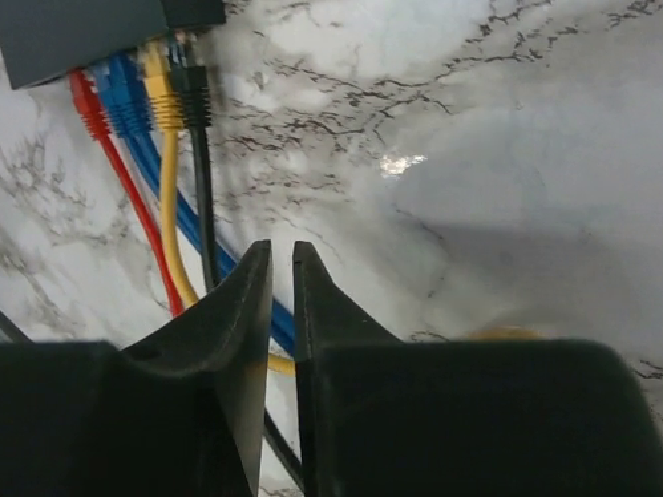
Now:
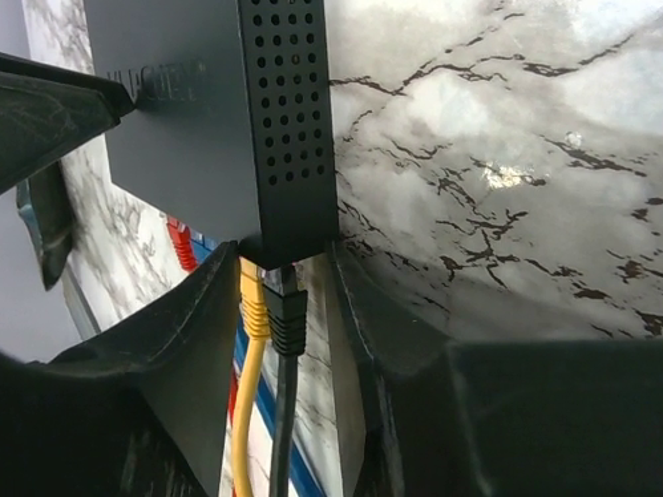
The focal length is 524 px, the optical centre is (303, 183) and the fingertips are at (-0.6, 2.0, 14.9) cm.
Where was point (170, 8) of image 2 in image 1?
out of view
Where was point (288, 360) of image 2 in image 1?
[199, 131]
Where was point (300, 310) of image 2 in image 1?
[202, 84]
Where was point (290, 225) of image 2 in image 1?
out of view
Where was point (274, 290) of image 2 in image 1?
[178, 63]
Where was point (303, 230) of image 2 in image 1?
out of view
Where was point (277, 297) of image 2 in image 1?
[181, 68]
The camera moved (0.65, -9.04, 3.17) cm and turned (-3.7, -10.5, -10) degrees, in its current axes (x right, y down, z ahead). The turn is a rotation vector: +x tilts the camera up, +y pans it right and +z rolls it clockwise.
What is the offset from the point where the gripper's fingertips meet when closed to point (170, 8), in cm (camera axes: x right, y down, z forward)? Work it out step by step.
Match in image 1: out of view, so can't triangulate
Estimated depth ≈ 15.7 cm
Right of the camera = (x − centre x) × depth / focal length = (170 − 303) × 15.7 / 524 = -4.0 cm
Down from the camera = (y − centre y) × depth / focal length = (8 − 183) × 15.7 / 524 = -5.2 cm
Offset = (right, down, depth) − fingertips = (-4.0, -5.2, 15.7) − (-0.6, 2.0, 14.9) = (-3.4, -7.2, 0.8) cm
Between the fingers? no
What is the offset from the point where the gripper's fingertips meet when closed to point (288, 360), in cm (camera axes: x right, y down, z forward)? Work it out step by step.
Match in image 1: (199, 131)
Lens distortion: small
Without the rotation = (199, 131) rotated by (3.7, 10.5, 10) degrees = (309, 89)
Parallax in y = 89 − 360 = -271 px
Pixels from centre = 89 − 183 = -94 px
Depth = (focal length × move down − pixels from centre × move ahead) / parallax = (524 × (-9.04) − (-94) × 3.17) / (-271) = (-4736.96 − (-297.98)) / (-271) = -4438.98 / (-271) = 16.4 cm
Right of the camera = (x − centre x) × depth / focal length = (288 − 303) × 16.4 / 524 = -0.5 cm
Down from the camera = (y − centre y) × depth / focal length = (360 − 183) × 16.4 / 524 = 5.5 cm
Offset = (right, down, depth) − fingertips = (-0.5, 5.5, 16.4) − (-0.6, 2.0, 14.9) = (0.1, 3.5, 1.5) cm
Between the fingers? no
